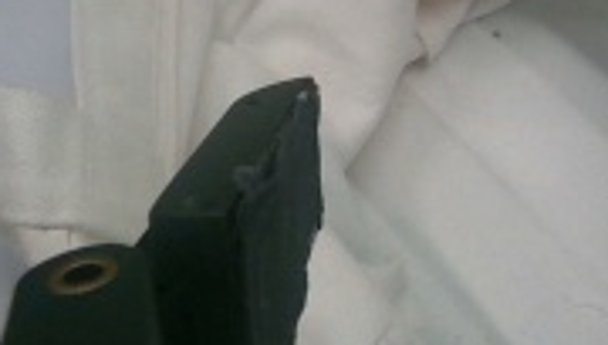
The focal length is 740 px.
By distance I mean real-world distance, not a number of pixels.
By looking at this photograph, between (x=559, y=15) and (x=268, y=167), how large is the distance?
7.37 inches

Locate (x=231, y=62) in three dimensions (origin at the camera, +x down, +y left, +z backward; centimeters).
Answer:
(-3.0, 1.9, -20.3)

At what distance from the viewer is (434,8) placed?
218 millimetres

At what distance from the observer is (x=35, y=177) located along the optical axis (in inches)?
5.52

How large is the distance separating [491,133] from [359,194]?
1.76 inches

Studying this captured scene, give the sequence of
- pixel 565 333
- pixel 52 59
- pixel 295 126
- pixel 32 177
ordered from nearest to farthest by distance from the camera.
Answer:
pixel 295 126 → pixel 32 177 → pixel 565 333 → pixel 52 59

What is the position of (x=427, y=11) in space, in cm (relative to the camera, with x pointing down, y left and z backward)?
(-4.9, -3.7, -21.8)

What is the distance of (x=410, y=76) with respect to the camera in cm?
23.5

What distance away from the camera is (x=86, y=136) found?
147 mm

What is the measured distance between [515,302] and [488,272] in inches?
0.44

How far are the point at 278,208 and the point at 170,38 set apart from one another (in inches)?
4.35

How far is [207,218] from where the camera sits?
73 mm

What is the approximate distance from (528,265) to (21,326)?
0.513 feet

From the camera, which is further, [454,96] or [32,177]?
[454,96]

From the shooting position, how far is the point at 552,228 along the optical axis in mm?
202

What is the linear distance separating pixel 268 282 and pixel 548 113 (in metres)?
0.164

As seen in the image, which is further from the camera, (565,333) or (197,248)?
(565,333)

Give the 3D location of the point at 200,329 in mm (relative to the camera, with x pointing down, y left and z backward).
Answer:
(15, 10, -78)

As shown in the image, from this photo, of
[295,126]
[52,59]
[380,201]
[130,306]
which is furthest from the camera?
[52,59]

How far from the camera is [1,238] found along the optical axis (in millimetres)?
242

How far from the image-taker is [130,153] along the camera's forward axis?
6.22 inches

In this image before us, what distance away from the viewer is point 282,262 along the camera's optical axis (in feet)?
0.282

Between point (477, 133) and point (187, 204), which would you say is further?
point (477, 133)
